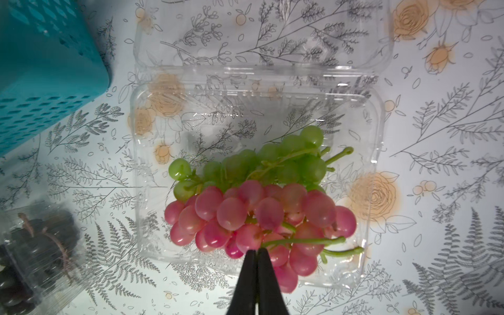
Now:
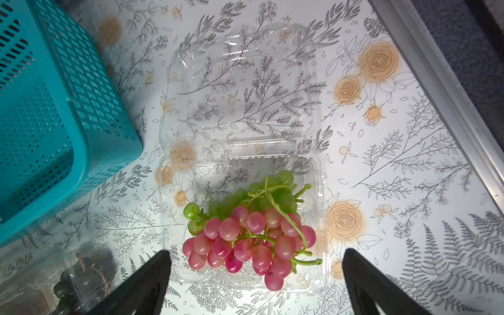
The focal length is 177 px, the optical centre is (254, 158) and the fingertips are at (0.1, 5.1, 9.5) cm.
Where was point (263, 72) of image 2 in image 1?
out of view
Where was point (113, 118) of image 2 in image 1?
[62, 21]
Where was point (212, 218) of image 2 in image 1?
[208, 186]
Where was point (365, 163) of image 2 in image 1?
[415, 126]
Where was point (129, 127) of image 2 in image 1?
[89, 43]
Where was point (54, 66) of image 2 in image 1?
out of view
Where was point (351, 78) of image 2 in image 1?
[418, 0]
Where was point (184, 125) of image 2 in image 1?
[170, 51]
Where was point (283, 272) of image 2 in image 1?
[306, 269]
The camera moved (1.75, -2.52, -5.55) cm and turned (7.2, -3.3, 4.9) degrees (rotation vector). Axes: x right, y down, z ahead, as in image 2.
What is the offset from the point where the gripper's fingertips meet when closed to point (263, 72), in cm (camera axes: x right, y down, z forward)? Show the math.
Match in image 1: out of view, so can't triangulate
Depth by eye ~ 21.9 cm
Right of the camera ~ 1.2 cm
Down from the camera ~ -9.9 cm
From the fingertips = (right, down, depth) - fingertips = (1.2, -9.9, 21.9) - (0.1, 5.1, 9.5) = (1.1, -15.0, 12.4) cm
Between the fingers? no
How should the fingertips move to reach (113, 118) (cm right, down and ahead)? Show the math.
Match in image 1: (62, 21)
Lens distortion: small
With the camera's turn undone = (62, 21) rotated by (-7.2, 3.3, -4.9) degrees = (87, 74)
Disparity in y = 74 - 118 = -44 px
Pixels from centre = 74 - 158 = -84 px
Depth = (focal length * move down - pixels from centre * move ahead) / disparity = (177 * (-2.52) - (-84) * (-5.55)) / (-44) = (-446.04 - 466.2) / (-44) = -912.24 / (-44) = 20.7 cm
Right of the camera ~ -16.6 cm
Down from the camera ~ -4.4 cm
From the fingertips = (right, down, depth) - fingertips = (-16.6, -4.4, 20.7) - (0.1, 5.1, 9.5) = (-16.7, -9.5, 11.2) cm
Between the fingers? no
